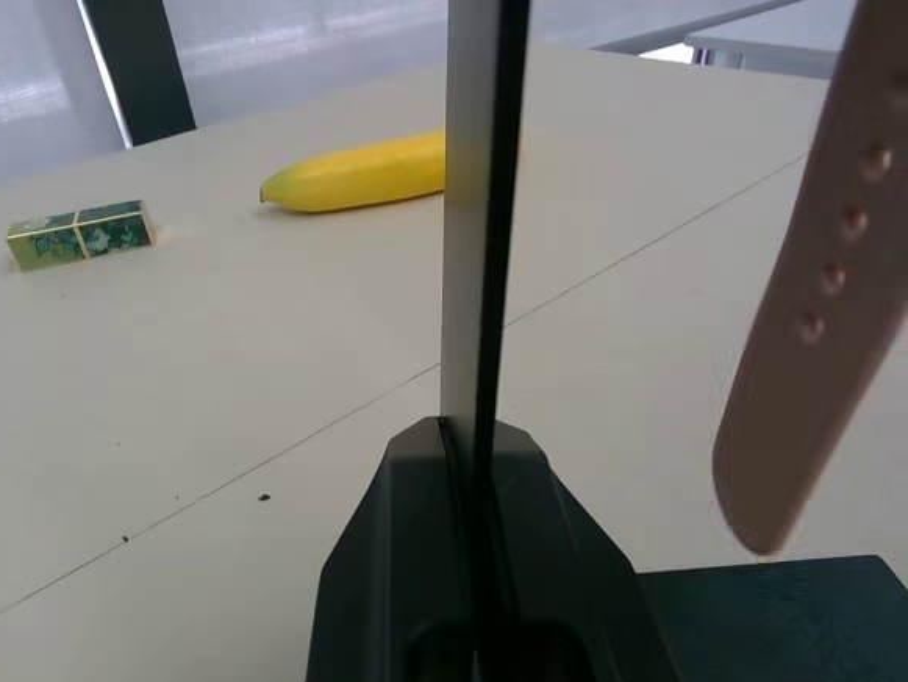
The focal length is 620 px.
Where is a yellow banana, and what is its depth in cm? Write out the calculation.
Pixel: (405, 168)
Edges: (349, 150), (360, 205)
Span in pixels = sqrt((360 - 349)^2 + (205 - 150)^2) = 56 px
Actual span ≈ 3.0 cm
Depth = focal length * actual span / span in pixels = 620 * 3.0 / 56 = 33.2 cm
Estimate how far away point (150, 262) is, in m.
0.33
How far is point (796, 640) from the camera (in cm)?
13.0
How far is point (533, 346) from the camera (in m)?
0.24
